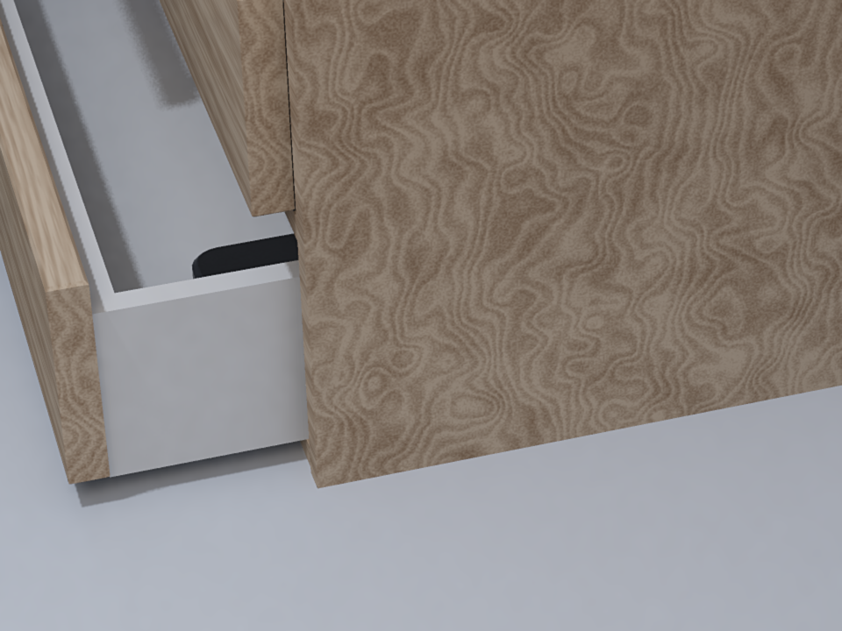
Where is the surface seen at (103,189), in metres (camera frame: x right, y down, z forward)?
(-0.104, -0.041, 0.930)

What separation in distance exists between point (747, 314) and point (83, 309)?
0.20 m

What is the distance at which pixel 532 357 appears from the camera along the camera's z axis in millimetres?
814

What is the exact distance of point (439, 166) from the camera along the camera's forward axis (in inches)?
30.20

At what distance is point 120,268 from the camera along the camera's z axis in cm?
89.3

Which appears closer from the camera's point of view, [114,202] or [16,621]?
[16,621]

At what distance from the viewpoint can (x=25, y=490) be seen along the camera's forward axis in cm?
82.2

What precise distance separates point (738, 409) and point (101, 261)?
0.641 feet

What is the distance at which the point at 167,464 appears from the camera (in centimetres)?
81.7

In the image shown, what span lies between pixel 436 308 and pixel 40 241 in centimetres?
11.2

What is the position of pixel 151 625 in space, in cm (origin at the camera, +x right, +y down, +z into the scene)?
(-7.4, 8.5, 77.4)

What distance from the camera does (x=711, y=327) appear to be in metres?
0.83

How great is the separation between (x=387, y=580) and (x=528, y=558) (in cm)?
4.0

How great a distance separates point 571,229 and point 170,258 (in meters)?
0.16

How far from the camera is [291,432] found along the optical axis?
0.82 m

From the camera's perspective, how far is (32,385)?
0.86 m

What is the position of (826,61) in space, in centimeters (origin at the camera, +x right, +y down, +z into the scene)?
(11.2, -7.0, 78.4)

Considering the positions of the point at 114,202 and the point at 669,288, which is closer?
the point at 669,288

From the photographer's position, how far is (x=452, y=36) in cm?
74.5

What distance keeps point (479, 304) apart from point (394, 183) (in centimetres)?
5.1
